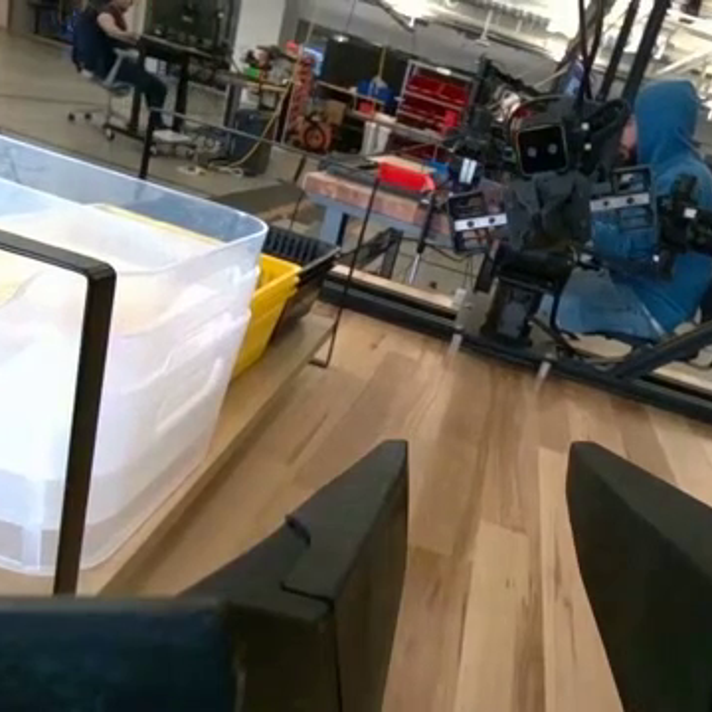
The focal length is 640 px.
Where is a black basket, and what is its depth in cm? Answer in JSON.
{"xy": [285, 238], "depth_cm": 56.3}
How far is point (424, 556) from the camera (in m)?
0.38
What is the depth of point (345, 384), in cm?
57.3
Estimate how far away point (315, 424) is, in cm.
49.0
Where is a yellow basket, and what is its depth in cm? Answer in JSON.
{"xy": [275, 283], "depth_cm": 40.7}
